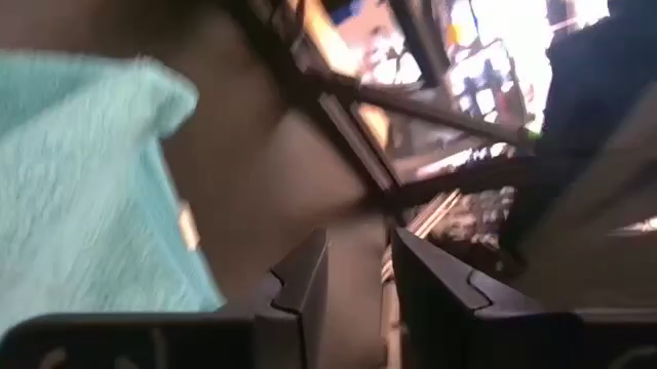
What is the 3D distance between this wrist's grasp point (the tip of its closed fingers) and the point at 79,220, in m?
0.123

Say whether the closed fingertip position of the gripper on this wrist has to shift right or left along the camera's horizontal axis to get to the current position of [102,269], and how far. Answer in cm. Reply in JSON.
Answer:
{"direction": "left", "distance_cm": 11.1}

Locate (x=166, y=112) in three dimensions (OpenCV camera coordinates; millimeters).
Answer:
(-95, -44, 192)

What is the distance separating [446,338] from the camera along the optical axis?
69mm

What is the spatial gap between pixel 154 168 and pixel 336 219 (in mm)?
208

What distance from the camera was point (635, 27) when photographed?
10.3cm

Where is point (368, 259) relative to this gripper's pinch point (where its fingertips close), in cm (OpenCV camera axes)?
(3.4, 6.7, 28.8)

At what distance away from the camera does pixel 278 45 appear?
32.4 centimetres

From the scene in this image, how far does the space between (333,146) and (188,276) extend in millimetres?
242

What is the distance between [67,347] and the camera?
0.036m

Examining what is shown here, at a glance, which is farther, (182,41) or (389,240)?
(389,240)

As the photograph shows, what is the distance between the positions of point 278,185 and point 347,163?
5.67 inches

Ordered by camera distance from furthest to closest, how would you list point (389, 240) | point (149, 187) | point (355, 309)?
point (389, 240) > point (355, 309) > point (149, 187)

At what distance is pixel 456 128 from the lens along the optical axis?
1.177ft

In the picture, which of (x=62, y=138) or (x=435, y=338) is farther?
(x=62, y=138)

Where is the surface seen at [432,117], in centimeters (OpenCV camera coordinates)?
(10.9, -7.6, 35.7)

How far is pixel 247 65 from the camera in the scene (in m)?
0.289

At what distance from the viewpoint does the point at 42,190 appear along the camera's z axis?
0.439 ft

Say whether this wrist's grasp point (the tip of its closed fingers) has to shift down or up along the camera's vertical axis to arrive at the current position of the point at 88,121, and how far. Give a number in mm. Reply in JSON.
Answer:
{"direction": "up", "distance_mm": 50}

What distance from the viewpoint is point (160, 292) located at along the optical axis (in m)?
0.169

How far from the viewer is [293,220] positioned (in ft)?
0.964

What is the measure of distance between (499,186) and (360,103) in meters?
0.206

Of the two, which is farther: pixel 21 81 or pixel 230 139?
pixel 230 139

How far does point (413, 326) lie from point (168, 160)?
0.175 metres

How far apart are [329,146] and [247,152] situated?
0.450 ft

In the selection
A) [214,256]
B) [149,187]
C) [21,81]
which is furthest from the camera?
[214,256]

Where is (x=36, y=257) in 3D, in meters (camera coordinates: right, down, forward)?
(-0.113, 0.027, 0.126)
